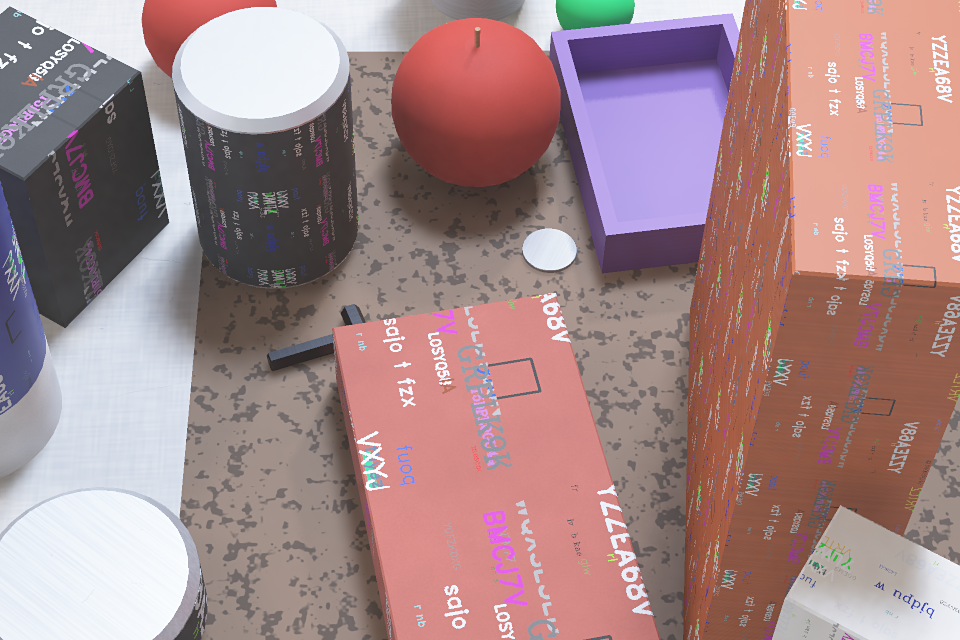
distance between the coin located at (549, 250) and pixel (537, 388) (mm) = 110
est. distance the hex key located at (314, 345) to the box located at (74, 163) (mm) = 129
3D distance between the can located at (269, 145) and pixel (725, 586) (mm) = 267
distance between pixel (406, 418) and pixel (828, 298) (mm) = 280
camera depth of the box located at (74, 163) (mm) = 742
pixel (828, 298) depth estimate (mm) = 474
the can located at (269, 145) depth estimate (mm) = 731
